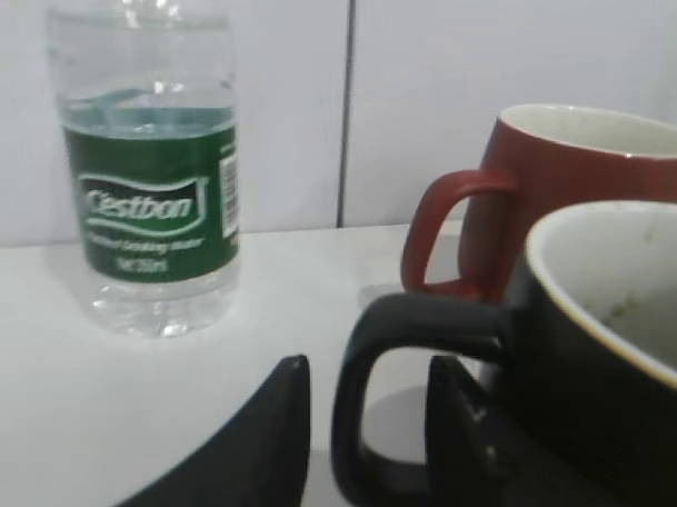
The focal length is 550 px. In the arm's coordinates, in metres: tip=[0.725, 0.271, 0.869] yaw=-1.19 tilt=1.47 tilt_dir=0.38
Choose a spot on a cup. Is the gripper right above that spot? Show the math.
Cup: at (554, 158)
Going straight down, the gripper lands at: (366, 391)
Gap right in the image: about 0.065 m
Gap up in the image: about 0.095 m
Image right, in the arm's axes = (cos(yaw), sin(yaw)) = (cos(-1.19), sin(-1.19)) = (0.372, -0.928)
Image up, in the arm's axes = (-sin(yaw), cos(yaw)) = (0.928, 0.372)
Move = gap right * image right + gap up * image up = 0.065 * (0.372, -0.928) + 0.095 * (0.928, 0.372) = (0.112, -0.025) m
Target = tip + move = (0.725, 0.271) + (0.112, -0.025) = (0.837, 0.246) m
Distance to move = sqrt(0.112^2 + (-0.025)^2) = 0.115 m
Lined up (within 0.02 m)? 0.115 >= 0.02, so no
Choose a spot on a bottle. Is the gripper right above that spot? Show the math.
Bottle: at (141, 69)
Going straight down, the gripper lands at: (366, 391)
Gap right in the image: about -0.075 m
Gap up in the image: about 0.088 m
Image right, in the arm's axes = (cos(yaw), sin(yaw)) = (cos(-1.19), sin(-1.19)) = (0.372, -0.928)
Image up, in the arm's axes = (-sin(yaw), cos(yaw)) = (0.928, 0.372)
Move = gap right * image right + gap up * image up = -0.075 * (0.372, -0.928) + 0.088 * (0.928, 0.372) = (0.054, 0.102) m
Target = tip + move = (0.725, 0.271) + (0.054, 0.102) = (0.779, 0.373) m
Distance to move = sqrt(0.054^2 + 0.102^2) = 0.115 m
Lined up (within 0.02 m)? 0.115 >= 0.02, so no
